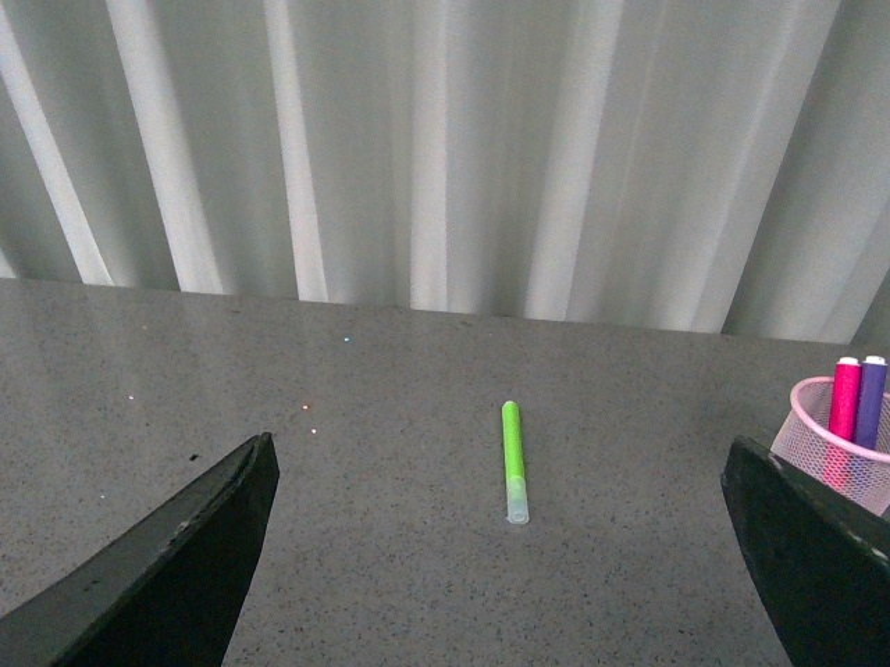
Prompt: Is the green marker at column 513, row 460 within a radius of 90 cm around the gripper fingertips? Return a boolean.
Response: true

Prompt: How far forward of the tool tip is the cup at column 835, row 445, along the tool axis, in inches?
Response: 8.4 in

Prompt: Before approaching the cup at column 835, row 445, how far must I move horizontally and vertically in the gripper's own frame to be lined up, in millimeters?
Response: right by 259 mm, down by 180 mm

